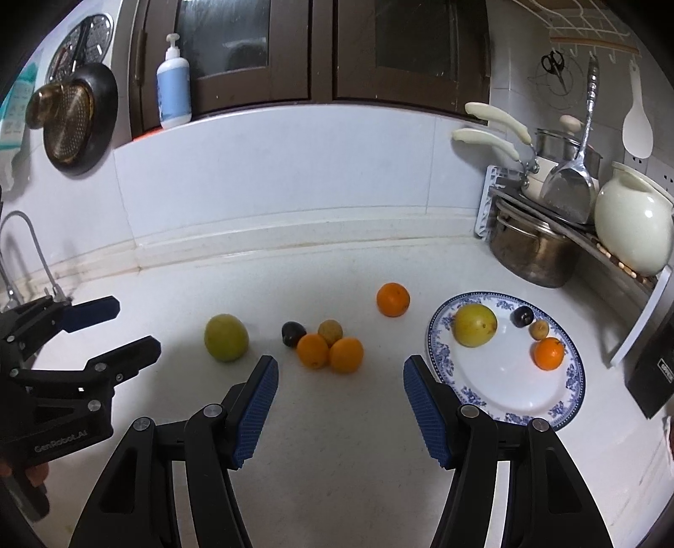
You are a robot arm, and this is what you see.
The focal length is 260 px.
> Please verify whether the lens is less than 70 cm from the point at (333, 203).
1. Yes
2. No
1
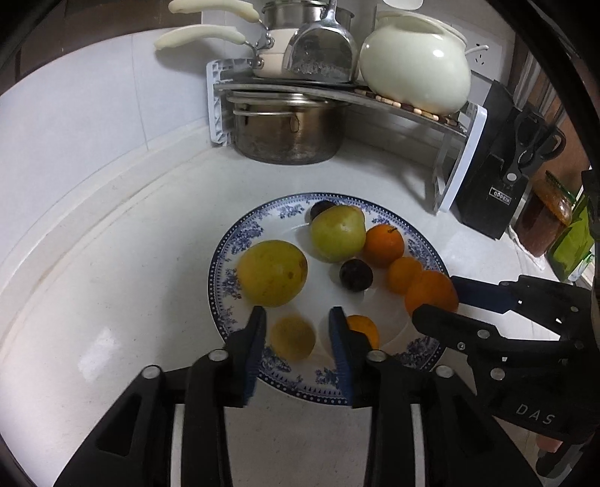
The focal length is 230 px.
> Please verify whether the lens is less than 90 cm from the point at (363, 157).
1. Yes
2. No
1
